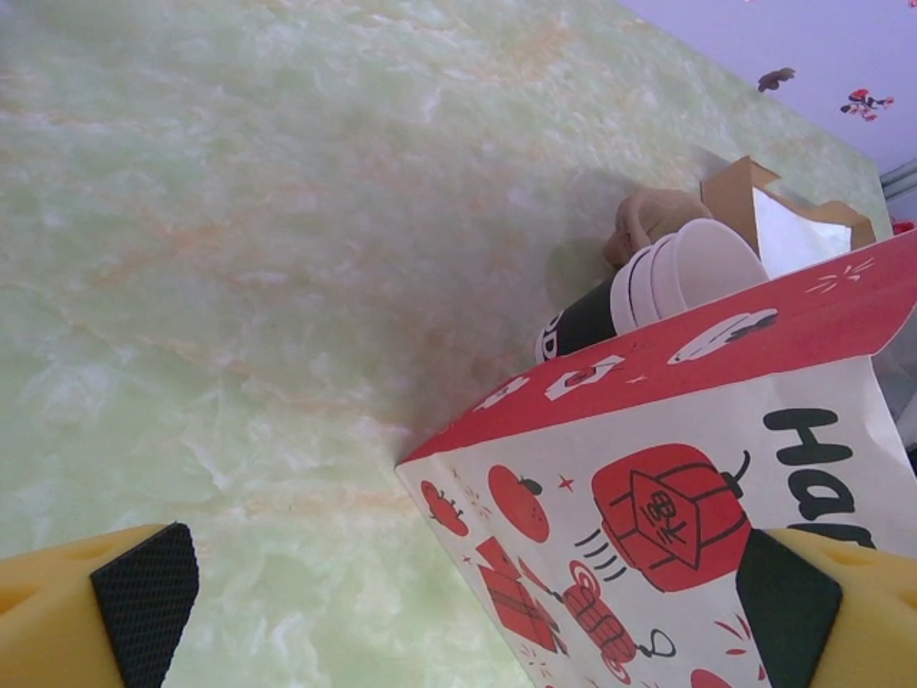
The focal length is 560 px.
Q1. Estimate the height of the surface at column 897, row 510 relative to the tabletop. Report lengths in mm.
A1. 260 mm

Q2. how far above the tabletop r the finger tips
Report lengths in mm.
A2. 239 mm

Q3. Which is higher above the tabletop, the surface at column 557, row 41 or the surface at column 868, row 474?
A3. the surface at column 868, row 474

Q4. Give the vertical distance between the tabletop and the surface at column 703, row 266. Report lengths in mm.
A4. 130 mm

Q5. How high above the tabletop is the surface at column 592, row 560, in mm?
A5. 152 mm

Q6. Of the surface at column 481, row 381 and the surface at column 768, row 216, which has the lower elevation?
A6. the surface at column 481, row 381

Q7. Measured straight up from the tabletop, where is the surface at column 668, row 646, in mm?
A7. 165 mm

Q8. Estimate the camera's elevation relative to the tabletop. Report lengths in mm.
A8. 327 mm

